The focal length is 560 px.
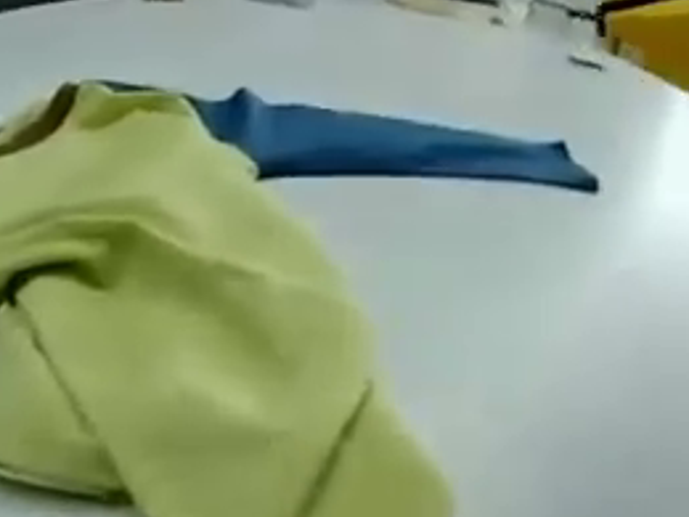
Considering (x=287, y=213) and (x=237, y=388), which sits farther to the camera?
(x=287, y=213)

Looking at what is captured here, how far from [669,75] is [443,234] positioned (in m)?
0.220

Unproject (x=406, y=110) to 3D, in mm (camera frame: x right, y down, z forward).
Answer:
(58, -141, 515)

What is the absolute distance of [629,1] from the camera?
0.121 m

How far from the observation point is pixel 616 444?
210 millimetres

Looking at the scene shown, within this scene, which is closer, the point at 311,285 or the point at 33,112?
the point at 311,285

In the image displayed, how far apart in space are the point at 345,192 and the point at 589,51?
1415 mm

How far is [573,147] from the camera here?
1.783ft

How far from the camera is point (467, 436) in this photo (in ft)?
0.657

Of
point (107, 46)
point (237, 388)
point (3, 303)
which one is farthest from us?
point (107, 46)

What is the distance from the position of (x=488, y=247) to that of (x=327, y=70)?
0.349 meters

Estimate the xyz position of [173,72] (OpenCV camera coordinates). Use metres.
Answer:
(-0.162, -0.187, 0.515)

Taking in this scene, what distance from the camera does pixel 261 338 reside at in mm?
201

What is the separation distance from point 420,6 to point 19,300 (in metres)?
1.267

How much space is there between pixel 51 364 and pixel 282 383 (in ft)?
0.267

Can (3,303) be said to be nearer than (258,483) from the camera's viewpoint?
No

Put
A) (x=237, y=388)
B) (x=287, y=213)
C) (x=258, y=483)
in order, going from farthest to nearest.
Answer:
1. (x=287, y=213)
2. (x=237, y=388)
3. (x=258, y=483)

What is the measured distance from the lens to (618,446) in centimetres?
20.9

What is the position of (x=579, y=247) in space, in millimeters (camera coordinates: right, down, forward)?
(154, -12, 351)

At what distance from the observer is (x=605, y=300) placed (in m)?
0.304

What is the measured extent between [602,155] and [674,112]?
650 mm

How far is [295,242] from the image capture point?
27.4 cm

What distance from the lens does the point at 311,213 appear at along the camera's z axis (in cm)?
31.7
